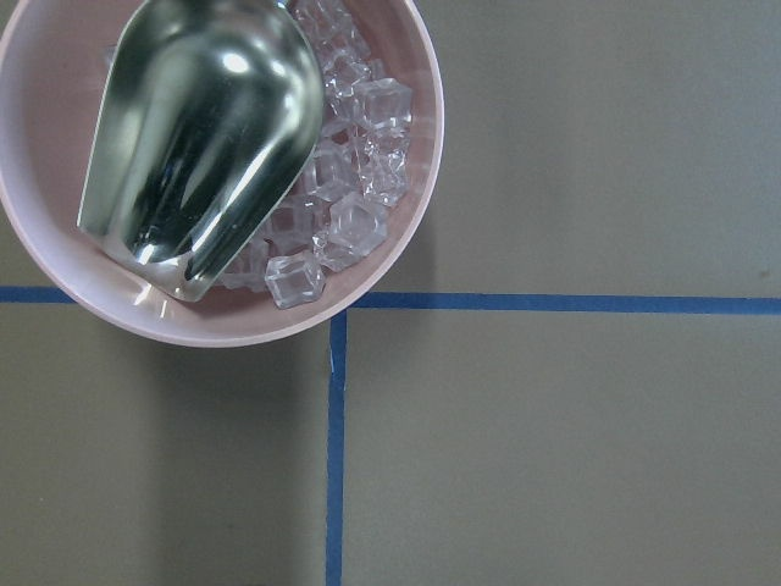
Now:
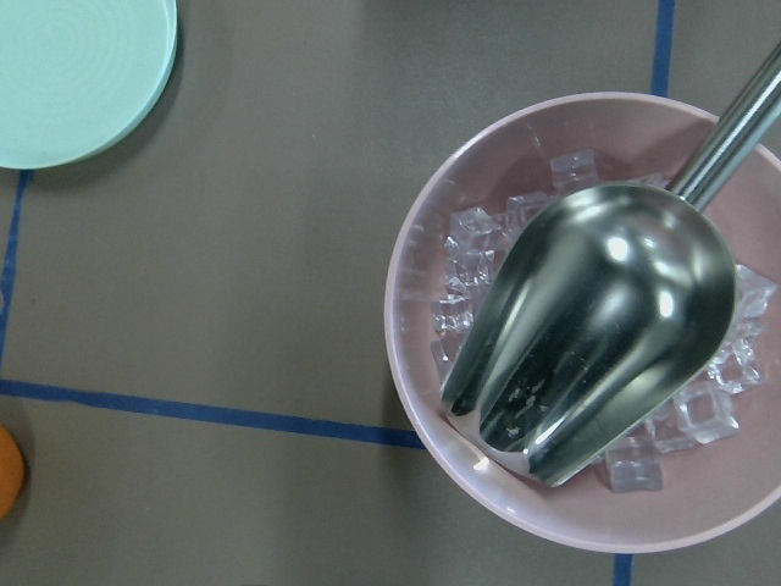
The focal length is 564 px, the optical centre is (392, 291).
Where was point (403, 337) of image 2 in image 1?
[26, 167]
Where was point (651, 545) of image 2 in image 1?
[263, 335]
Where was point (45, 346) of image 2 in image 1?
out of view
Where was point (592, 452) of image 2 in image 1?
[229, 264]
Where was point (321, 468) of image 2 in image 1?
[37, 333]
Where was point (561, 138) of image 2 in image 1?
out of view
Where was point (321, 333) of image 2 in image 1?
hidden
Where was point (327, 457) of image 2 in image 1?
[42, 322]
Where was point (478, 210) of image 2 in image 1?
hidden
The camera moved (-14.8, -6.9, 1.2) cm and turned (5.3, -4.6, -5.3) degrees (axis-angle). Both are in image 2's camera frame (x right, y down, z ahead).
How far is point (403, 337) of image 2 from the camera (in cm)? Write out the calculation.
Match in image 1: (26, 167)
Lens distortion: small
Corrected for the turn = (26, 167) rotated by (-5.3, 4.6, 5.3) degrees = (103, 196)
Disparity in x = 103 − 403 = -300 px
Pixels from centre = 103 − 392 = -289 px
Depth = (focal length × move right − pixels from centre × move ahead) / disparity = (564 × (-14.8) − (-289) × 1.2) / (-300) = (-8347.2 − (-346.8)) / (-300) = -8000.4 / (-300) = 26.7 cm
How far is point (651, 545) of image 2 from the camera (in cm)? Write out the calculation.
Match in image 1: (263, 335)
Lens distortion: small
Corrected for the turn = (263, 335) rotated by (-5.3, 4.6, 5.3) degrees = (303, 377)
Disparity in x = 303 − 651 = -348 px
Pixels from centre = 303 − 392 = -89 px
Depth = (focal length × move right − pixels from centre × move ahead) / disparity = (564 × (-14.8) − (-89) × 1.2) / (-348) = (-8347.2 − (-106.8)) / (-348) = -8240.4 / (-348) = 23.7 cm
